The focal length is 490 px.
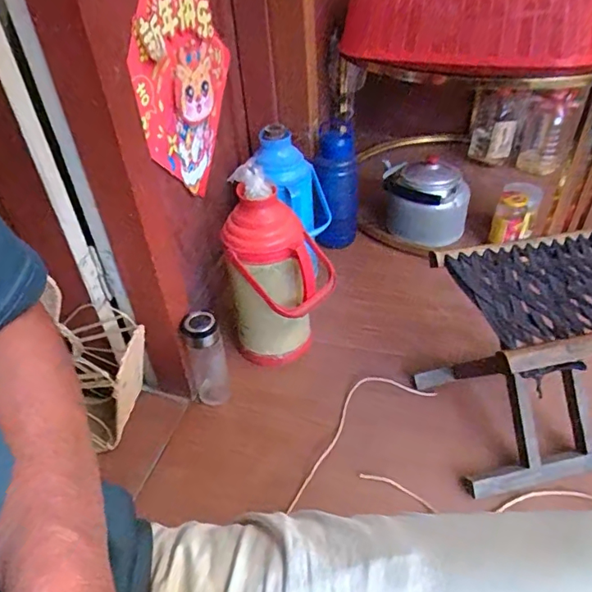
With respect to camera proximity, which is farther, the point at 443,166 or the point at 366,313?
the point at 443,166

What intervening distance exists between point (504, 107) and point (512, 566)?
5.371ft

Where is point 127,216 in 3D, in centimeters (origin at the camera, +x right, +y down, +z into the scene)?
(-24.3, -11.4, 70.7)

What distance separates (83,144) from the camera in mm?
660

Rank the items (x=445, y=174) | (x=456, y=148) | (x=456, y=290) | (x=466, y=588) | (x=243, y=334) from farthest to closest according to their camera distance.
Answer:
(x=456, y=148) → (x=445, y=174) → (x=456, y=290) → (x=243, y=334) → (x=466, y=588)

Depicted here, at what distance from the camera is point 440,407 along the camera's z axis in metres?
0.914

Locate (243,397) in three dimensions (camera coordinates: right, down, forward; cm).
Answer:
(-10.1, 19.7, 95.3)

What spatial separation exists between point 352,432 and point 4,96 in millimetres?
747

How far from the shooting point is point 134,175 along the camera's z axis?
0.672 m

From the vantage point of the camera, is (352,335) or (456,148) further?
(456,148)

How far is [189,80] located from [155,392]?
600mm

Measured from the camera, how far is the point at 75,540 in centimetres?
24.1

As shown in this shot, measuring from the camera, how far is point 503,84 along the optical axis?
1.067 m

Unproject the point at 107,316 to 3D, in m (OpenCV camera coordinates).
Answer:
(-0.320, 0.034, 0.835)

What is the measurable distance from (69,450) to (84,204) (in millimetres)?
534

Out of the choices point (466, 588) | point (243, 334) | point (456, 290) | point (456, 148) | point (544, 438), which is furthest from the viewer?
point (456, 148)

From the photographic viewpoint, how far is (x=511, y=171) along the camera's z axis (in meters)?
1.547

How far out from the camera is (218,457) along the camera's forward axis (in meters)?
0.985

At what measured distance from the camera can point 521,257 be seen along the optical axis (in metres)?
0.775

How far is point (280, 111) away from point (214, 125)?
0.677 ft

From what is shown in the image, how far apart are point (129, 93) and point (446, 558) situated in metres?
0.627

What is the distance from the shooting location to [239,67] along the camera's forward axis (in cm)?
108.0

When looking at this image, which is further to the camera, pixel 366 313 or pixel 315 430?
pixel 366 313
